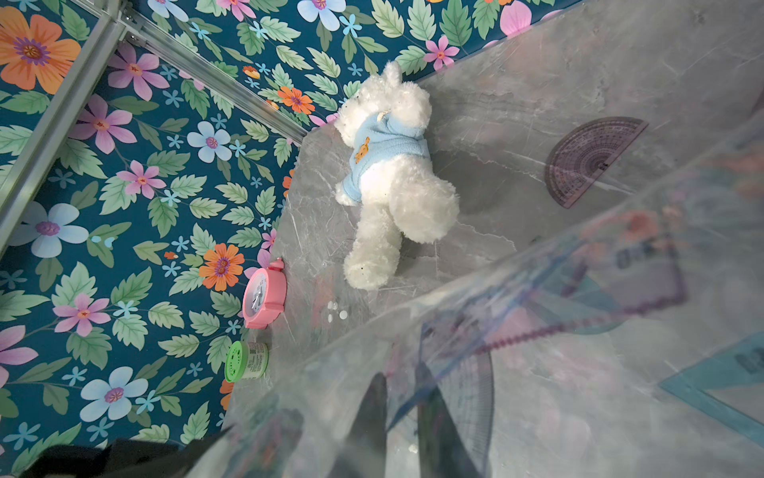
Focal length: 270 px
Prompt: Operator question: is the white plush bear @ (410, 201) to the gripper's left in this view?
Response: Nope

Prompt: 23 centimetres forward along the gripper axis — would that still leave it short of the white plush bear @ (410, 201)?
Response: Nope

